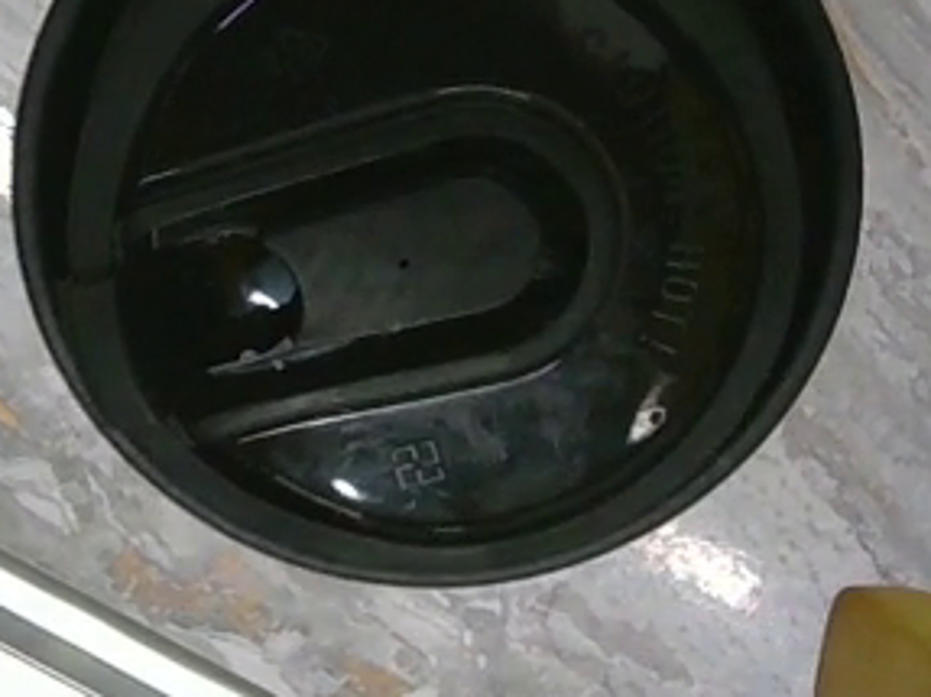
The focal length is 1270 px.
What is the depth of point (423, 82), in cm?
11.7
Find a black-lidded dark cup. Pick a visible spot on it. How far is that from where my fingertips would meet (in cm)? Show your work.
Where the fingertips would meet: at (346, 659), depth ≈ 9.3 cm
Black-lidded dark cup: at (439, 153), depth ≈ 11.8 cm
Ahead = object depth - fingertip depth = 11.8 - 9.3 = 2.5 cm
Right of the fingertips ≈ 0.9 cm
Down from the fingertips ≈ -3.8 cm
Distance = √(ahead² + right² + down²) = √(2.5² + 0.9² + (-3.8)²) = 4.6 cm
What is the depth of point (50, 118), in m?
0.125
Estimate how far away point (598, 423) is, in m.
0.125
